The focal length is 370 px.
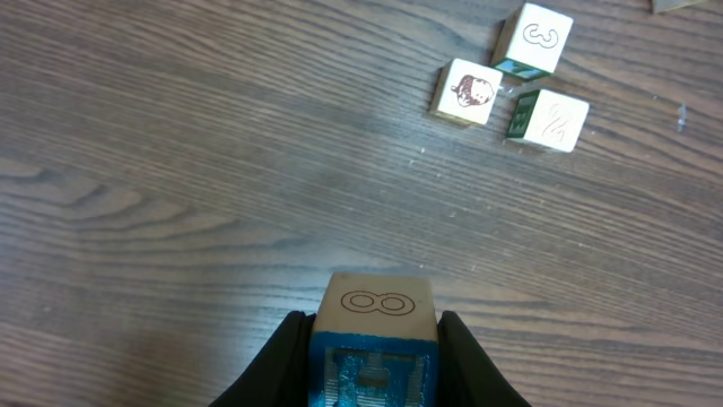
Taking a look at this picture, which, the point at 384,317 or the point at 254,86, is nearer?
the point at 384,317

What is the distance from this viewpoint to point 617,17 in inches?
8.98

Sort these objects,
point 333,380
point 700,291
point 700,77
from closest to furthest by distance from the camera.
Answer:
point 333,380
point 700,77
point 700,291

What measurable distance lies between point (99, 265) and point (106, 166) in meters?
0.071

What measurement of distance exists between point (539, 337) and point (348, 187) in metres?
0.178

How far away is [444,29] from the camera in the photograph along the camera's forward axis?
0.754ft

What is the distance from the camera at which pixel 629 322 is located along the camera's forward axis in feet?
0.870

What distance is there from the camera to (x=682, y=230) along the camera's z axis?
0.253 m

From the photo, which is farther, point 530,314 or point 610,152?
point 530,314

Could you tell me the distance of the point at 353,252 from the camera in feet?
0.840

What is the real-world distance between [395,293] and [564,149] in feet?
0.557

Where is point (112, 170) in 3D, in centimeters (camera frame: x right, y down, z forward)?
(-16.9, -2.3, 24.6)

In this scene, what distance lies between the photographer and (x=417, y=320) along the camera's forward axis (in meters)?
0.084

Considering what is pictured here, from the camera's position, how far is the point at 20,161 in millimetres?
245

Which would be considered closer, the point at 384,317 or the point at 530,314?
the point at 384,317

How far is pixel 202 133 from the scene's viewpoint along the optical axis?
0.241m

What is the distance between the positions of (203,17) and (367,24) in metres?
0.103

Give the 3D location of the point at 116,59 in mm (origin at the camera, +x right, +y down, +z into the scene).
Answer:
(-158, -93, 233)

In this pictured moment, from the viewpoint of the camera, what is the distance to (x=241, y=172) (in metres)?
0.246

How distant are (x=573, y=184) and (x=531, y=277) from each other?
0.070m

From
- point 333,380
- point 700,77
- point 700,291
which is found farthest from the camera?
point 700,291

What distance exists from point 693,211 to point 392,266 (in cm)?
21.1

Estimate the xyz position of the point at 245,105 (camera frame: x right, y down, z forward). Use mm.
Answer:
(-76, -64, 238)
